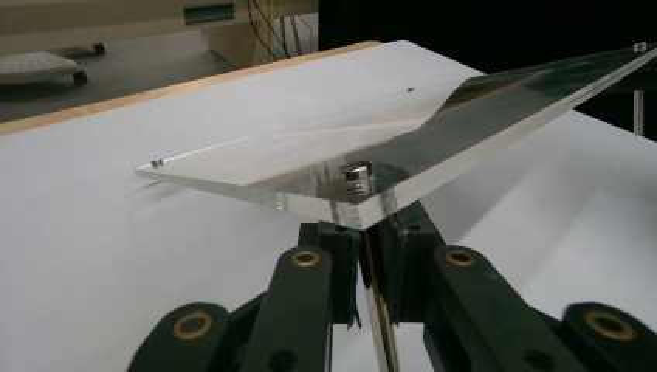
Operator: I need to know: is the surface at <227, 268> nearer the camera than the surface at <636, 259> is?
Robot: Yes.
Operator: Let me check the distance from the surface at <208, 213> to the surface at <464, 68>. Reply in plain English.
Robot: Just about 458 mm.
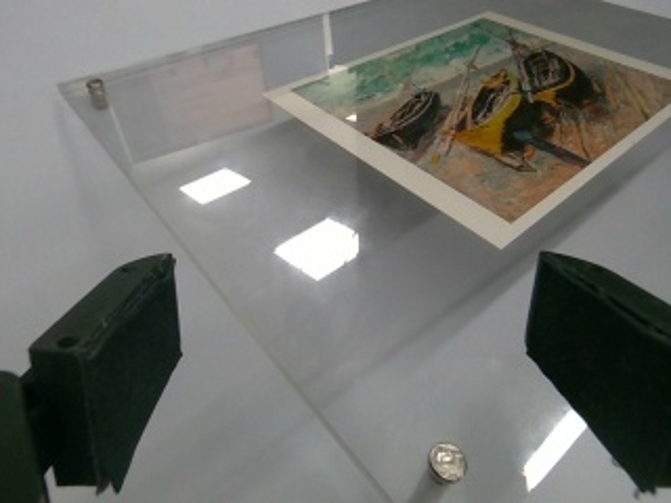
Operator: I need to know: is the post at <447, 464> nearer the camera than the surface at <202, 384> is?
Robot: Yes.
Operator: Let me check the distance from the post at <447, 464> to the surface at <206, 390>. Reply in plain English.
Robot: Just about 92 mm.
